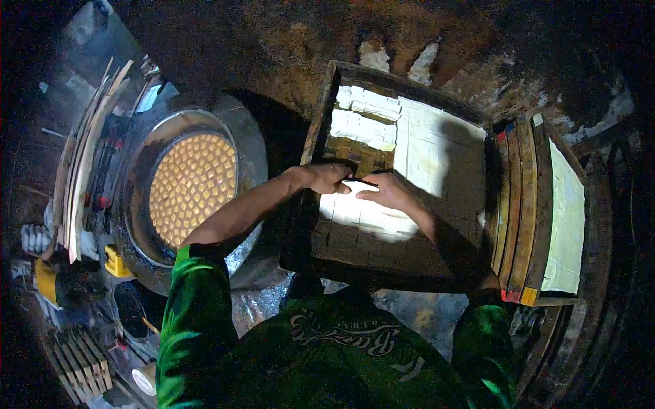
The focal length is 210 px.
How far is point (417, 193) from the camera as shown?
21.52 inches

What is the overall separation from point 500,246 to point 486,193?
0.198m

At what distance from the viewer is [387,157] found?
0.568 m

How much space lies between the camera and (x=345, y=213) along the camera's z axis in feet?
1.697

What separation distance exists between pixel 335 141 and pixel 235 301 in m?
1.417

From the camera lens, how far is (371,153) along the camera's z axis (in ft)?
1.850

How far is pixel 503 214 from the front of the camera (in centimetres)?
55.6

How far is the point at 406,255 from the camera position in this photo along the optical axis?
505mm

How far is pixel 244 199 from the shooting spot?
0.331 metres

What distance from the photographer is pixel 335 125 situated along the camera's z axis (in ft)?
1.768

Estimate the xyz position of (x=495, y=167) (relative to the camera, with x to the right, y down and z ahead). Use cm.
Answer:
(62.0, -14.9, 58.7)

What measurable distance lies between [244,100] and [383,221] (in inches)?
35.43

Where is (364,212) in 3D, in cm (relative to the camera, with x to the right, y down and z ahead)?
(8.9, 1.2, 51.6)

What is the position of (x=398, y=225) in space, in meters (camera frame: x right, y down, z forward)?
(0.179, 0.047, 0.517)

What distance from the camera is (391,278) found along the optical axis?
498 millimetres
